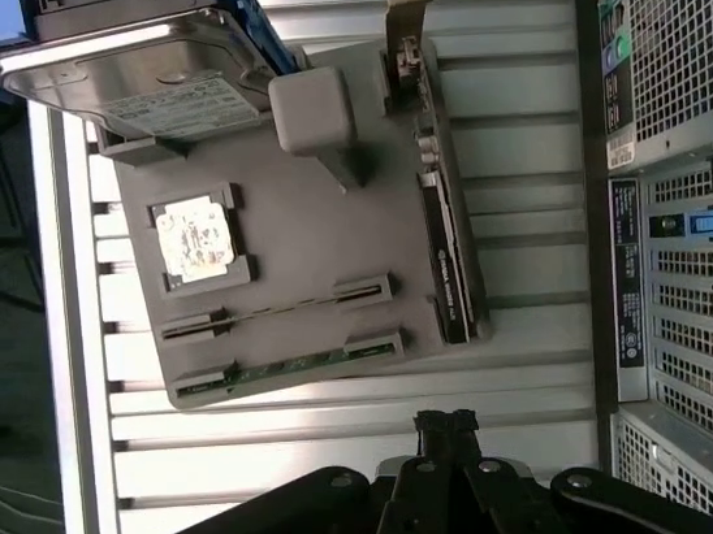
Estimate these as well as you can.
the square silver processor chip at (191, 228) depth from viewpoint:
32 centimetres.
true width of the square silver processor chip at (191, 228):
4 centimetres.
